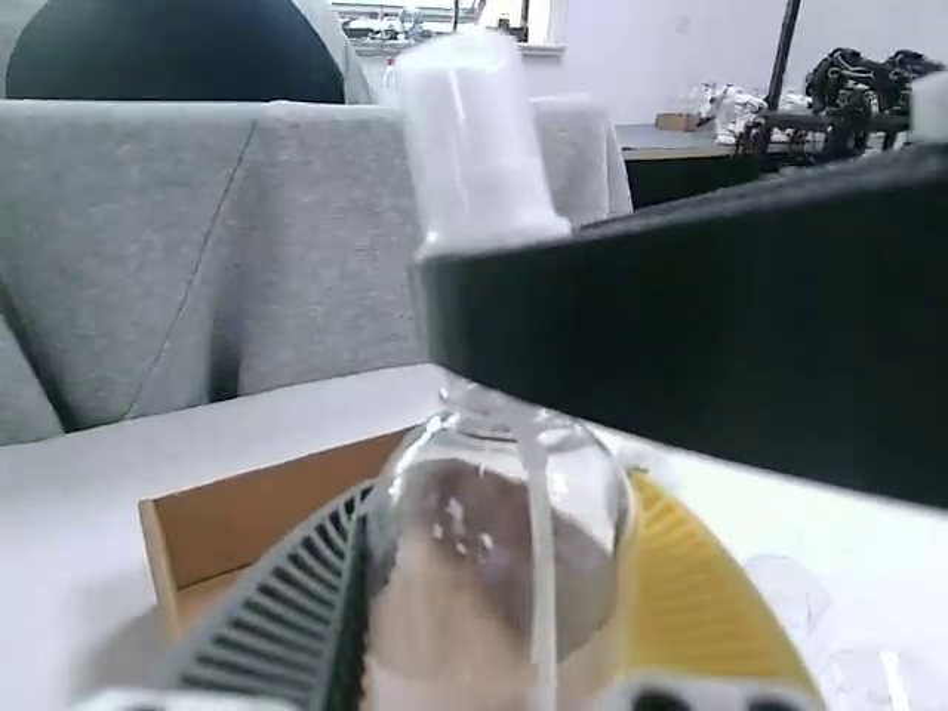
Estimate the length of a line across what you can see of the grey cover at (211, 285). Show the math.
Physical size: about 19.2 cm
Endpoints: (211, 105), (211, 400)
Size in the image = 400 - 105 = 295 px
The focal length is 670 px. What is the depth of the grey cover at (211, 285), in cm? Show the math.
Depth = focal length * physical size / size in the image = 670 * 19.2 / 295 = 43.6 cm
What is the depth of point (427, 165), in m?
0.09
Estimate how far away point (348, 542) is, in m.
0.10
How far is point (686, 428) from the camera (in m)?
0.07
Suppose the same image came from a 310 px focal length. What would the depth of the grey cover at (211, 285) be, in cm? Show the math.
Depth = focal length * physical size / size in the image = 310 * 19.2 / 295 = 20.2 cm
